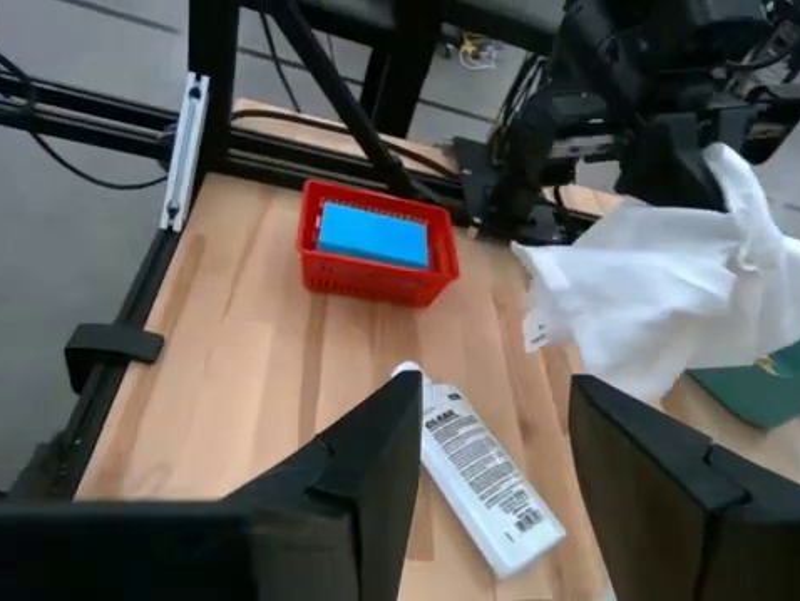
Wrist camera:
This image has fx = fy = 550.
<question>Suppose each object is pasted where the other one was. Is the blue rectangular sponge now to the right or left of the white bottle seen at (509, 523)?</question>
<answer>right</answer>
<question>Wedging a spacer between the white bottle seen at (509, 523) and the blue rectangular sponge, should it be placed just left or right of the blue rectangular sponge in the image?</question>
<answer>right</answer>
